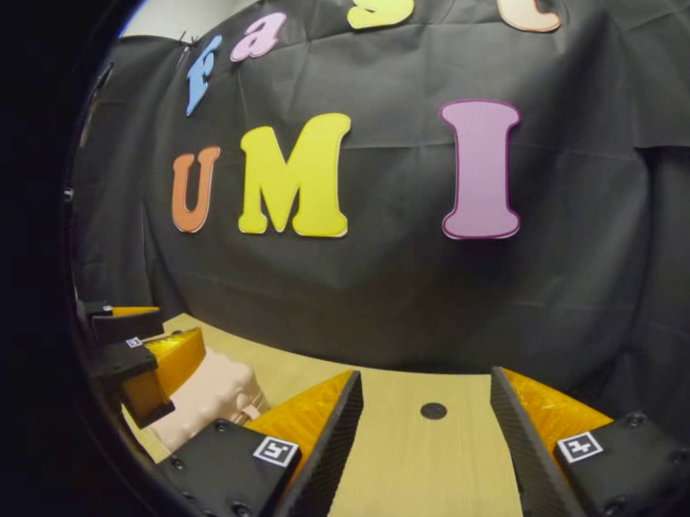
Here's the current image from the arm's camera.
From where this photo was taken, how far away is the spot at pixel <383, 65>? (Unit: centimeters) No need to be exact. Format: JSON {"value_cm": 63}
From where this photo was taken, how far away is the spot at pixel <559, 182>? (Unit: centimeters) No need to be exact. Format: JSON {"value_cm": 55}
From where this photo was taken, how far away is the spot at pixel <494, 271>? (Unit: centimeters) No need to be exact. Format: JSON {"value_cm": 63}
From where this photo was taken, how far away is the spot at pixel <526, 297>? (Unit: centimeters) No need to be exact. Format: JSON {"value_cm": 62}
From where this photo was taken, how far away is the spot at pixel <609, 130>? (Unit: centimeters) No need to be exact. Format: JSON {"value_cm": 48}
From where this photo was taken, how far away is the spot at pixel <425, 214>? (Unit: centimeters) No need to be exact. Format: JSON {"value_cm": 65}
